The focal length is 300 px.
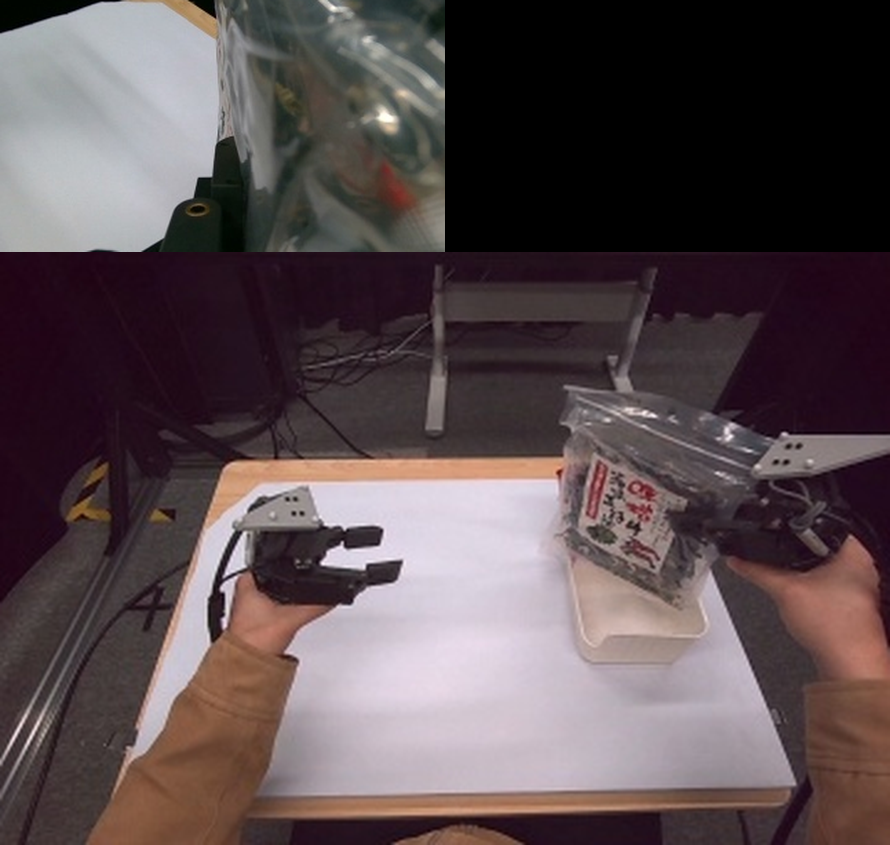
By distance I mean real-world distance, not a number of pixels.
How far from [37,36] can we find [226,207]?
24.57 inches

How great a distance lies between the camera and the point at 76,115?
0.46 metres

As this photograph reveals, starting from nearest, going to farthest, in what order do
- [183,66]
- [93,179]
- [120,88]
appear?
1. [93,179]
2. [120,88]
3. [183,66]

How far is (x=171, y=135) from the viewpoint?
0.45 metres

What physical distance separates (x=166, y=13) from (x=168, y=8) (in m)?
0.02

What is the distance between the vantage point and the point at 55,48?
55.2 centimetres

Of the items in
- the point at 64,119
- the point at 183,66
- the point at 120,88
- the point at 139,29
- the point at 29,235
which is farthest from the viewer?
the point at 139,29

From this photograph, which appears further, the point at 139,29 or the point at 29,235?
the point at 139,29

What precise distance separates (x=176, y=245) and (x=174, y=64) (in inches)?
20.46

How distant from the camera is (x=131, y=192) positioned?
38.3 centimetres

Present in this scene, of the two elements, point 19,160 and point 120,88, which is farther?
point 120,88

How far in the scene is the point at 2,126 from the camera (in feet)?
1.42

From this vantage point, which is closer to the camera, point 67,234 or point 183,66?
point 67,234

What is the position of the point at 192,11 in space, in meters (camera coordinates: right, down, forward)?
(-0.069, -0.261, 0.701)

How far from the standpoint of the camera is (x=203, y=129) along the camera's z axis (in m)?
0.46

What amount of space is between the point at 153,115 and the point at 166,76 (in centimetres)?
9.2

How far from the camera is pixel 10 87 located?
482mm

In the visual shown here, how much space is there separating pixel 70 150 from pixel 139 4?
396 mm

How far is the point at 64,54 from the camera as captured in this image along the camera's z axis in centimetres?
54.5

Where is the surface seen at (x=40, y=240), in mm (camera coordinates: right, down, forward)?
(-203, 128, 337)

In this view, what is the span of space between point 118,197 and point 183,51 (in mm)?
314

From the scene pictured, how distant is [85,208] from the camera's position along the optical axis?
365 millimetres

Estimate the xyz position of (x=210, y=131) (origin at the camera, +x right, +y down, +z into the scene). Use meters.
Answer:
(-0.018, 0.009, 0.457)
